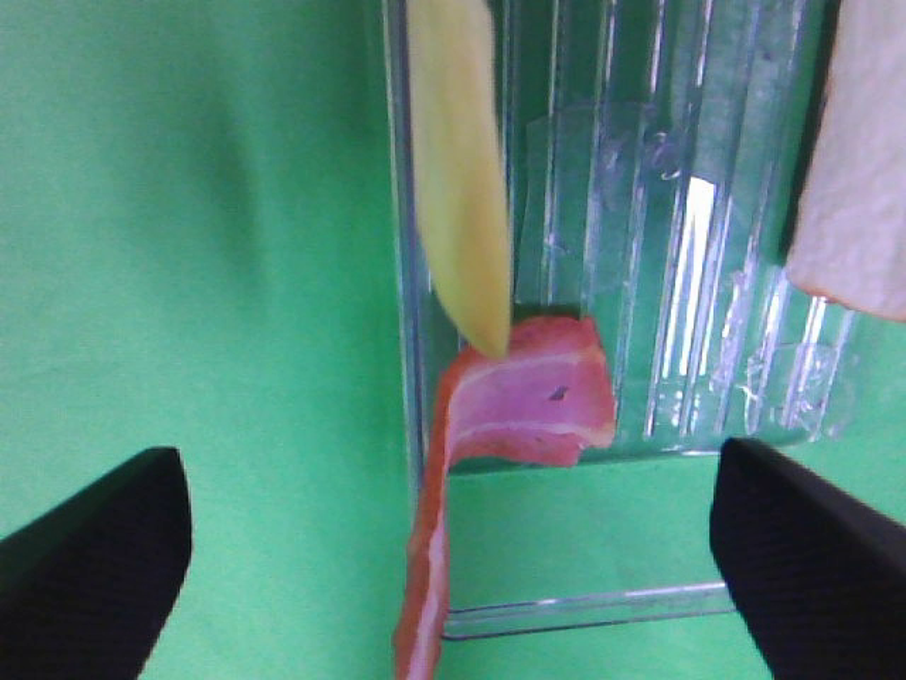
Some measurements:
The bacon lies ahead of the gripper tips, along the gripper axis, by 0.07 metres.
The side of the gripper that the bacon is on is the right.
